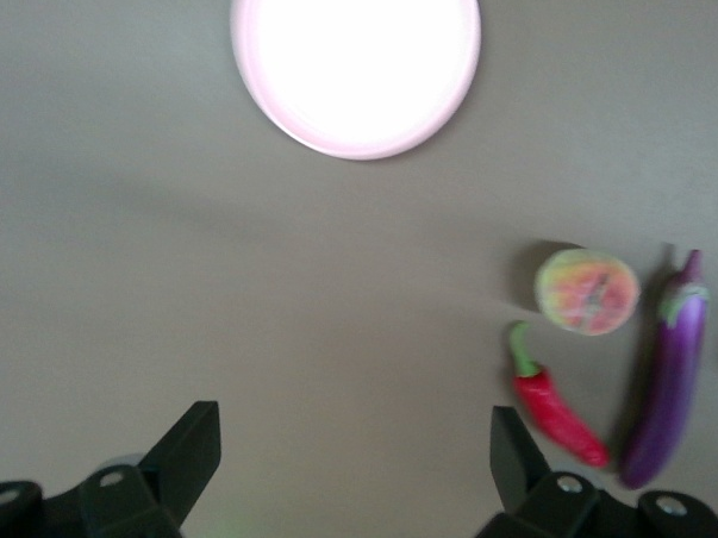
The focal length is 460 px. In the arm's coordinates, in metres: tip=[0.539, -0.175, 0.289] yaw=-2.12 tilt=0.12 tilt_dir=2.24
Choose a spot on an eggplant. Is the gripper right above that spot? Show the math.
Eggplant: pixel (651, 443)
Going straight down, the gripper lands at: (386, 262)
Gap right in the image ~ 0.254 m
Gap up in the image ~ -0.173 m
Image right, in the arm's axes = (cos(yaw), sin(yaw)) = (cos(-2.12), sin(-2.12)) = (-0.522, -0.853)
Image up, in the arm's axes = (-sin(yaw), cos(yaw)) = (0.853, -0.522)
Move = gap right * image right + gap up * image up = 0.254 * (-0.522, -0.853) + (-0.173) * (0.853, -0.522) = (-0.280, -0.126) m
New position = tip + move = (0.539, -0.175) + (-0.280, -0.126) = (0.259, -0.301) m
Length of the move = sqrt((-0.280)**2 + (-0.126)**2) = 0.307 m
Lined up (within 0.02 m)? 0.307 >= 0.02, so no
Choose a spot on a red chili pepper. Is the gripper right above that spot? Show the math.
Red chili pepper: pixel (551, 413)
Going straight down, the gripper lands at: (386, 262)
Gap right in the image ~ 0.158 m
Gap up in the image ~ -0.143 m
Image right, in the arm's axes = (cos(yaw), sin(yaw)) = (cos(-2.12), sin(-2.12)) = (-0.522, -0.853)
Image up, in the arm's axes = (-sin(yaw), cos(yaw)) = (0.853, -0.522)
Move = gap right * image right + gap up * image up = 0.158 * (-0.522, -0.853) + (-0.143) * (0.853, -0.522) = (-0.204, -0.060) m
New position = tip + move = (0.539, -0.175) + (-0.204, -0.060) = (0.335, -0.235) m
Length of the move = sqrt((-0.204)**2 + (-0.060)**2) = 0.213 m
Lined up (within 0.02 m)? 0.213 >= 0.02, so no
